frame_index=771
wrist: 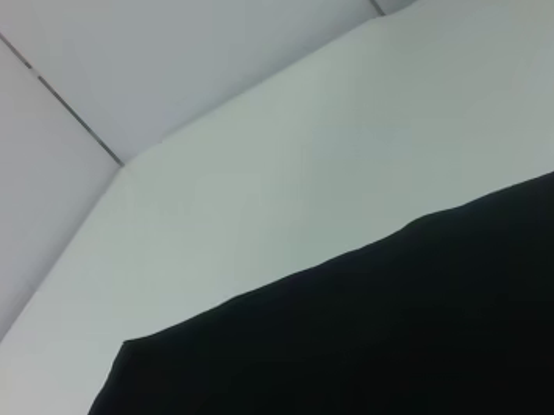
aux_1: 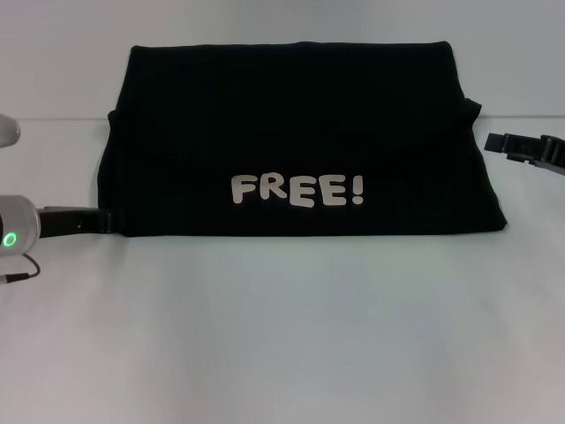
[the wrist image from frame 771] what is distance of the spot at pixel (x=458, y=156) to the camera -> around 63.9 cm
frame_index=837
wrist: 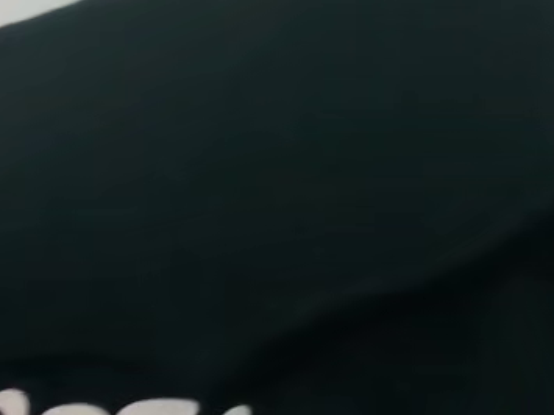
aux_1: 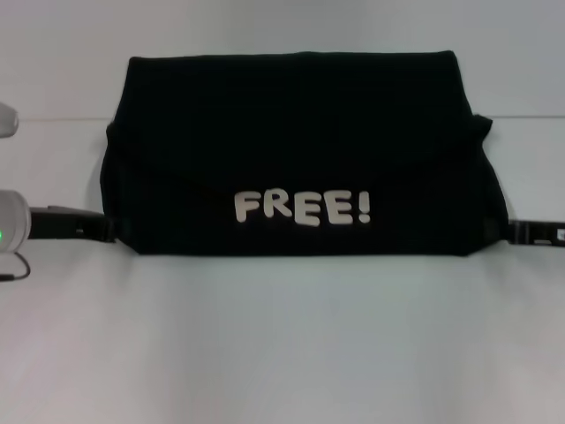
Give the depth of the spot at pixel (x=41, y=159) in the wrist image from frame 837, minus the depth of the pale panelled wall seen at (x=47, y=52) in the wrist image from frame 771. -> -60.9 cm
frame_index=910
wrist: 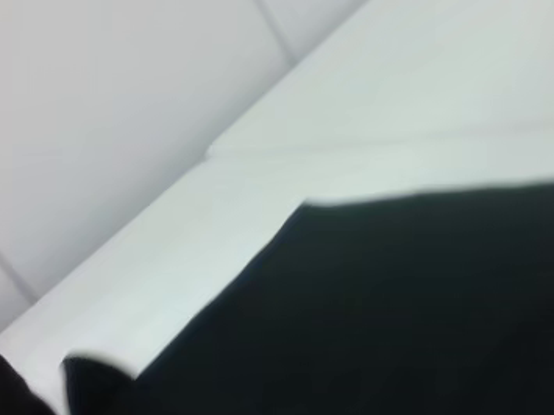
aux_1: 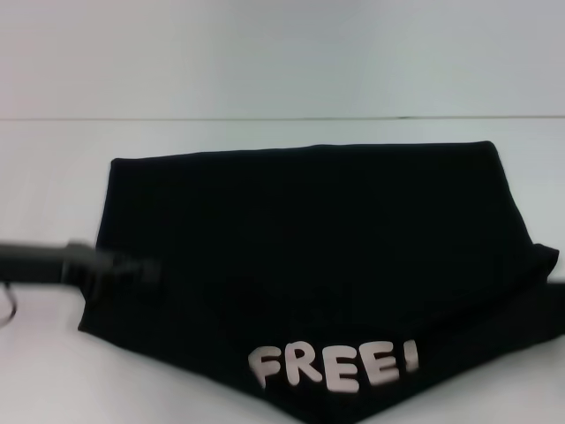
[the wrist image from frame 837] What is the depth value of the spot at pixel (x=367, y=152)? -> around 38.3 cm
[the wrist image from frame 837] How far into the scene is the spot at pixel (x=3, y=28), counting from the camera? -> around 64.7 cm
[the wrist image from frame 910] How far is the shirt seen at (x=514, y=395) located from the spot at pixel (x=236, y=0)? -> around 73.2 cm
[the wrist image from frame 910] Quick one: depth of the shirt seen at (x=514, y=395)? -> around 41.4 cm
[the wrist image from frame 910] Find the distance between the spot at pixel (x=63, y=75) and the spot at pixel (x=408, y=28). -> around 34.9 cm
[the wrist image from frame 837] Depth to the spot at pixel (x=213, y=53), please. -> around 49.2 cm
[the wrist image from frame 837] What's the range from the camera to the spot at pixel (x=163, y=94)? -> around 48.6 cm
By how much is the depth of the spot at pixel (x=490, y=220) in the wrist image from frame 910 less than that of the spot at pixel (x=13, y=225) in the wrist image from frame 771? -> 50.1 cm
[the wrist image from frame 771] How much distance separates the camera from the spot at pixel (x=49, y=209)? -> around 109.2 cm
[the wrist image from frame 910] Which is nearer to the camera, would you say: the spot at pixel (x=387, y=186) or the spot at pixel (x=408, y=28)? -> the spot at pixel (x=387, y=186)
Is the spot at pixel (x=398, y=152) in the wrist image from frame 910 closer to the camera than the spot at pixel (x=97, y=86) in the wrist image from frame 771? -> yes
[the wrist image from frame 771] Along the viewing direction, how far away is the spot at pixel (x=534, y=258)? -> around 48.6 cm
